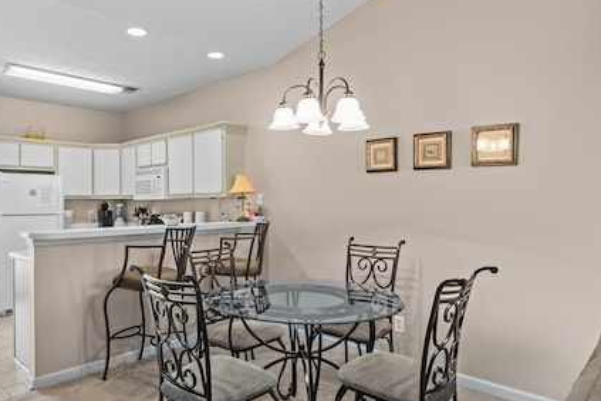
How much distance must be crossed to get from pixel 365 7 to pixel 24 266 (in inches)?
134

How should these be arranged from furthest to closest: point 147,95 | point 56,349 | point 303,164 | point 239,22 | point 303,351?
1. point 147,95
2. point 303,164
3. point 239,22
4. point 56,349
5. point 303,351

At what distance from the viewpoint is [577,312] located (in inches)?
110

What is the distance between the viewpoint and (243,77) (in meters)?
4.55

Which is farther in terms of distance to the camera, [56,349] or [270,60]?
[270,60]

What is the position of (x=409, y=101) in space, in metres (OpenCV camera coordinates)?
(0.82, -0.76, 3.41)

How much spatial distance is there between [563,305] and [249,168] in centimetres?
287

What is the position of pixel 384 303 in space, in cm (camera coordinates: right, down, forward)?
(44, 57, 243)

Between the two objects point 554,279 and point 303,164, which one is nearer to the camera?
point 554,279

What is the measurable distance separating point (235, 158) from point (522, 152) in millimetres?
2558

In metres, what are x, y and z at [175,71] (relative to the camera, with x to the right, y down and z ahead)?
(-1.37, -1.40, 4.44)

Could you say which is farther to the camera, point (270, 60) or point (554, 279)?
point (270, 60)

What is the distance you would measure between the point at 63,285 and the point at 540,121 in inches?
134

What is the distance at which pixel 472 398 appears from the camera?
3006mm

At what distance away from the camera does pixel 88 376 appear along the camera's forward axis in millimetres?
2977

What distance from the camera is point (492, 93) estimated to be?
3.05 m

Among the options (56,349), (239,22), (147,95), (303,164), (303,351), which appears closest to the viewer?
(303,351)

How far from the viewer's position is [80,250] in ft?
9.66

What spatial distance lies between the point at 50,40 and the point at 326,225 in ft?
9.59

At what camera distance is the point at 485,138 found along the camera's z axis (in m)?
3.07

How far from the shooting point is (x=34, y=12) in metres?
2.91

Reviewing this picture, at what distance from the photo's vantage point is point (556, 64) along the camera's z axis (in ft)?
9.35

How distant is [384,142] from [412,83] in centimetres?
49
